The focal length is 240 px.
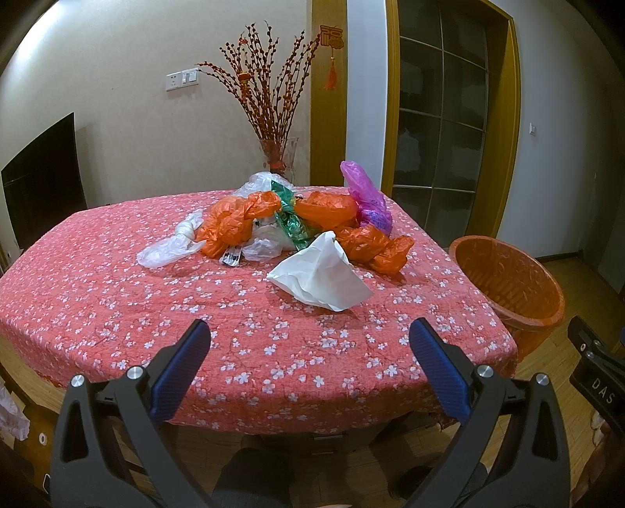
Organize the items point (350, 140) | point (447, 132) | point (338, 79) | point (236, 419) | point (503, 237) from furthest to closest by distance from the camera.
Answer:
1. point (503, 237)
2. point (447, 132)
3. point (350, 140)
4. point (338, 79)
5. point (236, 419)

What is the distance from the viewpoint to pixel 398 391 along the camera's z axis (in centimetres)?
17.7

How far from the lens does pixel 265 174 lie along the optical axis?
1.235ft

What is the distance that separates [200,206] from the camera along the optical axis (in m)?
0.538

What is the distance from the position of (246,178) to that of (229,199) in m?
0.781

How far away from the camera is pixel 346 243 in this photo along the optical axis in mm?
321

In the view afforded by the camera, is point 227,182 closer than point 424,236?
No

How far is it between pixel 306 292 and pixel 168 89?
1161 mm

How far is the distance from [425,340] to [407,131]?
1.522 m

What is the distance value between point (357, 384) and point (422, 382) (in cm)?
6.2

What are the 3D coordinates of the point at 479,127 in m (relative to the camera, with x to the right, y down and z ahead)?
(1.222, -0.930, 1.238)

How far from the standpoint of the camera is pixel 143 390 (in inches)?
2.22

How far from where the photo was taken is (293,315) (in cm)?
24.7

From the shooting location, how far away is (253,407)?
6.77 inches

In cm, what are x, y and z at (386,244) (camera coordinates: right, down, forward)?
(10.2, -1.6, 31.2)

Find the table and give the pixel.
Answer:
(97, 297)

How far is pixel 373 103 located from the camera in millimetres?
915

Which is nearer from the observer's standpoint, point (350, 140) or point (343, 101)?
point (343, 101)
